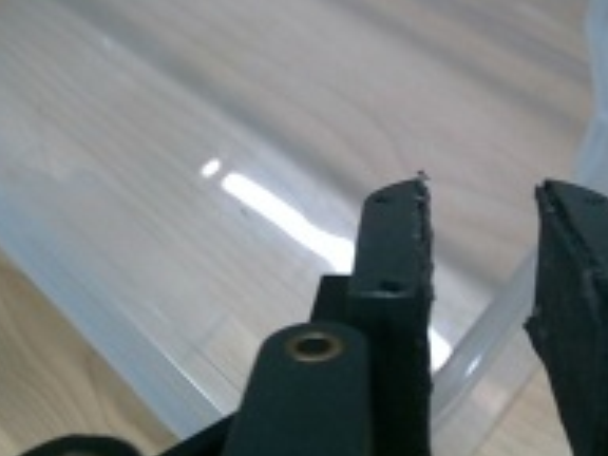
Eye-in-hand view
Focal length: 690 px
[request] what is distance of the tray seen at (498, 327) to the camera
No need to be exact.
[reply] About 10 centimetres.
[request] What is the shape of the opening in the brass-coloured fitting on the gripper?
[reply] The opening is round, appearing as an oval from this angle.
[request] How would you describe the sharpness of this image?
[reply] Slightly blurry and low in detail.
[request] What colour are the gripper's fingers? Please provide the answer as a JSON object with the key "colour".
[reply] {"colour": "black"}
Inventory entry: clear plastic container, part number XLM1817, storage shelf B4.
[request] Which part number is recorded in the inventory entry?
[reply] Part number XLM1817
